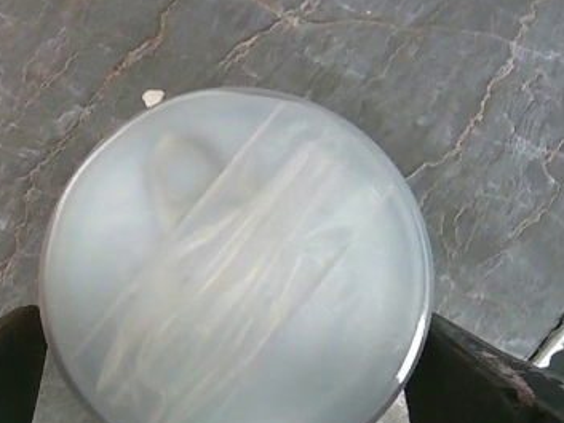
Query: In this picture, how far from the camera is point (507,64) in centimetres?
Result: Close to 22.9cm.
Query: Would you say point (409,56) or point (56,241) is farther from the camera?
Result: I think point (409,56).
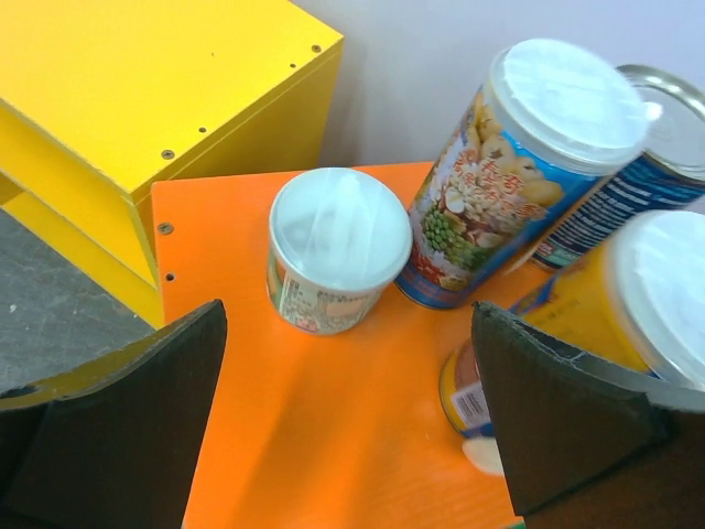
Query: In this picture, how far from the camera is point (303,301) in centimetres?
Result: Close to 21.0cm.
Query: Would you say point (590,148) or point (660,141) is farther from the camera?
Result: I think point (660,141).
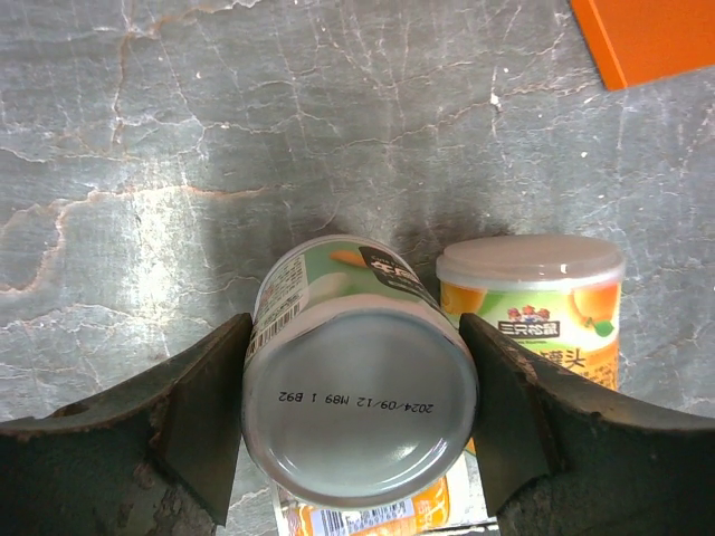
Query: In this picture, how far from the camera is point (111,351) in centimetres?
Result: Close to 18.6cm.
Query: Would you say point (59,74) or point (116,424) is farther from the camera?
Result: I think point (59,74).
